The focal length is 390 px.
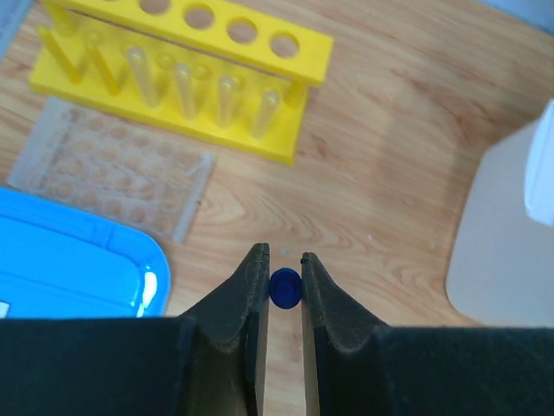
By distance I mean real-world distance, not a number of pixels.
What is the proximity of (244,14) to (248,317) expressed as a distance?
25.7 cm

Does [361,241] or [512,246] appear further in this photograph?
[361,241]

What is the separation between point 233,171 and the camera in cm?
35.4

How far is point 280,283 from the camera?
14.2 centimetres

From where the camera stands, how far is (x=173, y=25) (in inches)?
10.68

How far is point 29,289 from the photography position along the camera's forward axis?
0.989 feet

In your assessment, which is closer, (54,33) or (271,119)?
(271,119)

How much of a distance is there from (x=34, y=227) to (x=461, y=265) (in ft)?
1.197

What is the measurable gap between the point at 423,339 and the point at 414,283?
0.354 m

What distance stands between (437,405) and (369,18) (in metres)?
0.446

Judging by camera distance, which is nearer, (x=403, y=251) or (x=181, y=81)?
(x=181, y=81)

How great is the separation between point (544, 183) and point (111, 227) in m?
0.311

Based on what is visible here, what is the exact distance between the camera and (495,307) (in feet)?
0.975

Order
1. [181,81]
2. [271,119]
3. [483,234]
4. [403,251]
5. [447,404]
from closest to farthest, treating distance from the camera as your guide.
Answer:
[447,404] < [181,81] < [271,119] < [483,234] < [403,251]

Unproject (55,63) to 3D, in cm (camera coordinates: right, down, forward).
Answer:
(-18.8, -12.2, 33.0)

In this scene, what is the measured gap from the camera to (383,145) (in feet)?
1.260

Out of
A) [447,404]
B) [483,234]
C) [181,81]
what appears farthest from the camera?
[483,234]

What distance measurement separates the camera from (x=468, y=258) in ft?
1.119

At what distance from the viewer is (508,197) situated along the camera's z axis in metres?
0.309

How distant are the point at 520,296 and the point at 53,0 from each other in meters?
0.383

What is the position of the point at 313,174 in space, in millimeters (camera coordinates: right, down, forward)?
(35, -32, 366)

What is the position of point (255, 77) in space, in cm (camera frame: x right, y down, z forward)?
(-2.0, -12.0, 35.9)

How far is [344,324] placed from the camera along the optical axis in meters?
0.081
